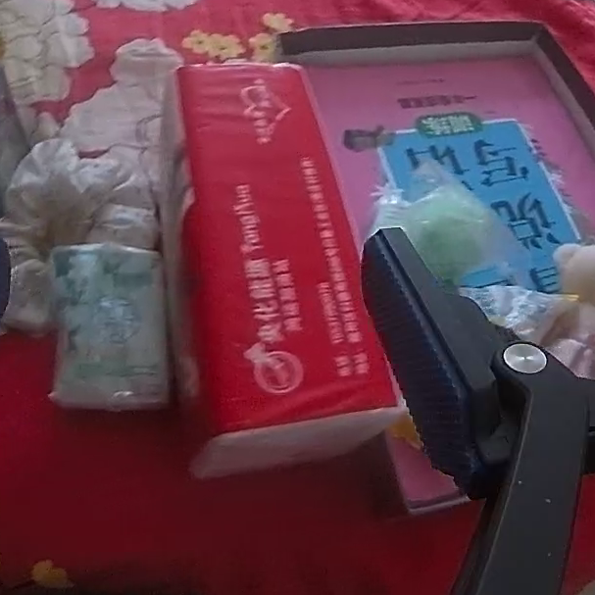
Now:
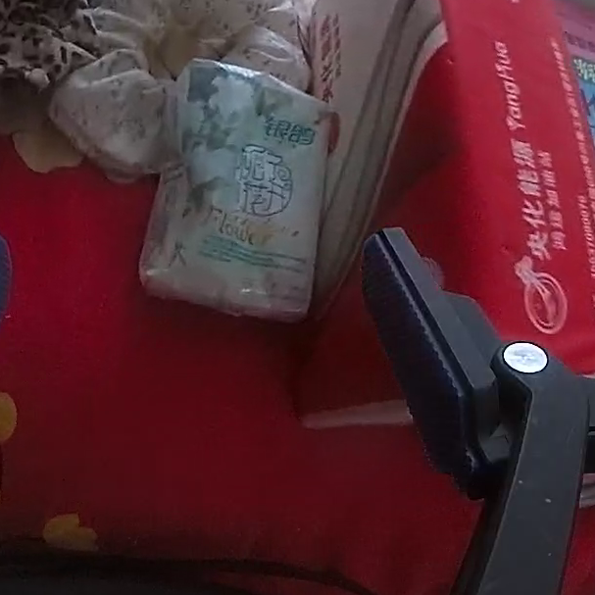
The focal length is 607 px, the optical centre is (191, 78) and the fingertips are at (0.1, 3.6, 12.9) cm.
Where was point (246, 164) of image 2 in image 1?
[102, 310]
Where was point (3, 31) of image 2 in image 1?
out of view
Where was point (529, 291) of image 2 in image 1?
[260, 367]
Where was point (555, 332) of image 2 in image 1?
[289, 391]
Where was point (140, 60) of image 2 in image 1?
[30, 252]
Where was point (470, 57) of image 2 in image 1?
[212, 208]
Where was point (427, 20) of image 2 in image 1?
[183, 186]
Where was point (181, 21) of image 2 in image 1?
[57, 215]
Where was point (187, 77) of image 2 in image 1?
[53, 261]
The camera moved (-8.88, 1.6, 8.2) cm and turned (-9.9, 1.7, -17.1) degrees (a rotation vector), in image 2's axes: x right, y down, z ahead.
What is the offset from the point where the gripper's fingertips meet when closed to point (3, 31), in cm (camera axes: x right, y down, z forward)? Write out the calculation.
Same point in image 1: out of view, so can't triangulate
Depth ≈ 20.2 cm
Right of the camera ≈ -6.5 cm
Down from the camera ≈ -1.6 cm
From the fingertips = (right, down, depth) − fingertips = (-6.5, -1.6, 20.2) − (0.1, 3.6, 12.9) = (-6.6, -5.2, 7.3) cm
If I closed now, would that point be between the fingertips? no
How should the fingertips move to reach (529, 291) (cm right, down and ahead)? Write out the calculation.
Same point in image 1: (260, 367)
Lens distortion: too large to triangulate
Depth ≈ 12.3 cm
Right of the camera ≈ 8.1 cm
Down from the camera ≈ 5.1 cm
From the fingertips = (right, down, depth) − fingertips = (8.1, 5.1, 12.3) − (0.1, 3.6, 12.9) = (8.0, 1.5, -0.6) cm
If I closed now, would that point be between the fingertips? no
